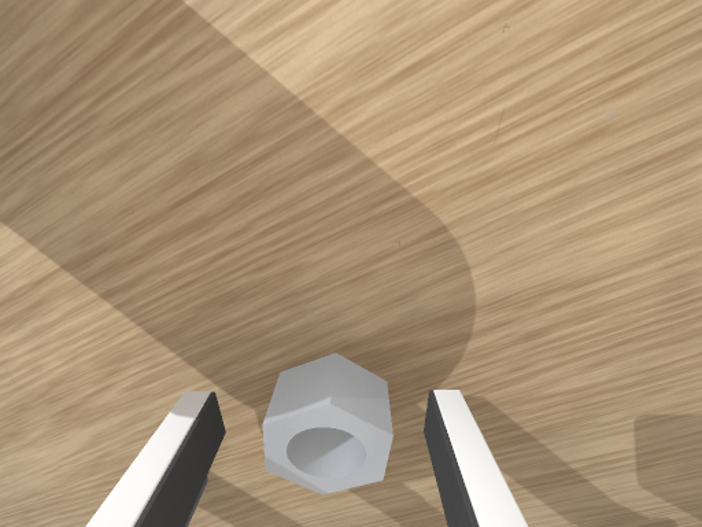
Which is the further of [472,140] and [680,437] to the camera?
[680,437]

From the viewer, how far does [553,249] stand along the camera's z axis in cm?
7.8

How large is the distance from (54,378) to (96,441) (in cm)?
3.6

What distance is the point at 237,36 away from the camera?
6.0 centimetres

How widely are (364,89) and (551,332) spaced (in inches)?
3.61

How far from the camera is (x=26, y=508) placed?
0.14 meters

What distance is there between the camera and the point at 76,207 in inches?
3.02

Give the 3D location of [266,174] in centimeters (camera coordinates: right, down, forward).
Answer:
(-2.2, -2.3, 7.2)

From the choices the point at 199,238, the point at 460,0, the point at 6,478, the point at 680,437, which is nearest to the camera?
the point at 460,0

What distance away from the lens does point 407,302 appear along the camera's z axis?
0.09 m

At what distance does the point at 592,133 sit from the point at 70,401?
7.61 inches

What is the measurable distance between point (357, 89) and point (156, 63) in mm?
46

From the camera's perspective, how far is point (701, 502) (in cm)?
12.5

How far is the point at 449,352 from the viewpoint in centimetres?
9.4

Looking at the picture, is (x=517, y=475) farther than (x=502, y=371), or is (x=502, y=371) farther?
(x=517, y=475)

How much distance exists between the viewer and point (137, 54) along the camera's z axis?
0.06 meters

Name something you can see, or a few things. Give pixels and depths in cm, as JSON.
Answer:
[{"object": "nut", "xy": [331, 404], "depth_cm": 7.7}]

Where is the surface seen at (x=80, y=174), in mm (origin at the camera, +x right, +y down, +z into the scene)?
(-72, -23, 73)
